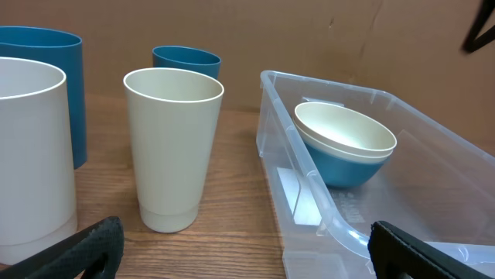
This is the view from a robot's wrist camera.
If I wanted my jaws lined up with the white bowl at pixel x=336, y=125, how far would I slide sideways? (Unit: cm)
16.5 right
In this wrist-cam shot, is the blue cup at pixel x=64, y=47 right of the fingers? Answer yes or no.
no
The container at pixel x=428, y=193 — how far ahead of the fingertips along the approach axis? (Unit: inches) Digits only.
9.3
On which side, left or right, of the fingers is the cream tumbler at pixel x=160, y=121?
left
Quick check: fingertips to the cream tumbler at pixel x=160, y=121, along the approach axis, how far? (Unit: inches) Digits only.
4.7
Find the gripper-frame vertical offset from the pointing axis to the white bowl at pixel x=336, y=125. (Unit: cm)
11.0 down
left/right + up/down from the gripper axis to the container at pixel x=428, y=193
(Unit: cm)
27.7 right / 16.8 down
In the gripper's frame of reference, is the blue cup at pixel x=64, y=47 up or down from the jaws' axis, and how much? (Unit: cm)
4.4 up
